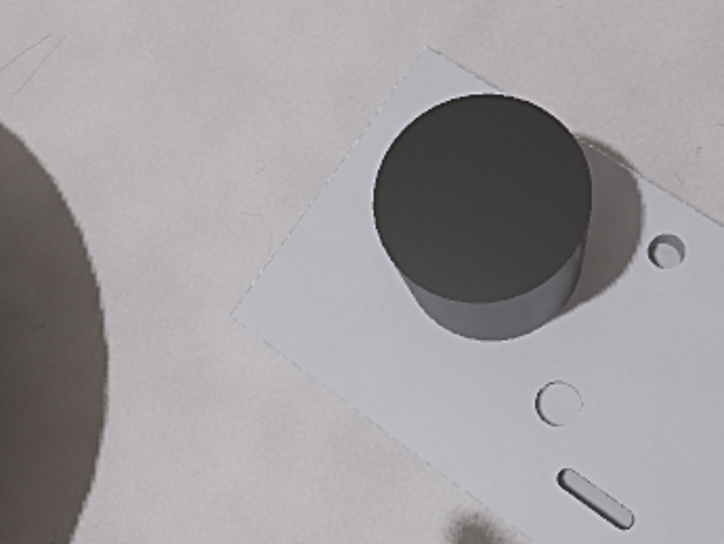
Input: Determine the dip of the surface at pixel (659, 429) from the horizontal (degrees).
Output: 0 degrees
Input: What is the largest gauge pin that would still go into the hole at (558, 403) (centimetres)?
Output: 1 cm
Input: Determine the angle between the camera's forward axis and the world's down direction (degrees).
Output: 16 degrees
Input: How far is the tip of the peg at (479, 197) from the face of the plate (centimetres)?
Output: 4 cm
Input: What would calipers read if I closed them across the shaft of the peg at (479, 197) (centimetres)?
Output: 4 cm
